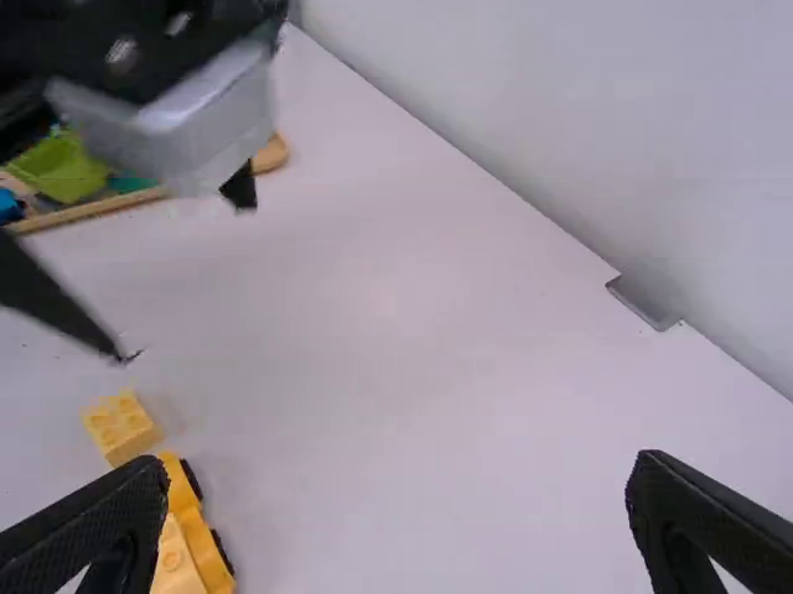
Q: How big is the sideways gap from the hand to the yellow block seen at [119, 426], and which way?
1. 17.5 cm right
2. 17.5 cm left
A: 2
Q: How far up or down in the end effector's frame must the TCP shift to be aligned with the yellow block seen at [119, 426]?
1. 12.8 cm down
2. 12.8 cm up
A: 1
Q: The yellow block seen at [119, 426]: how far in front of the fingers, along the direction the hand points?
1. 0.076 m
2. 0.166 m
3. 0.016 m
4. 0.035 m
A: 2
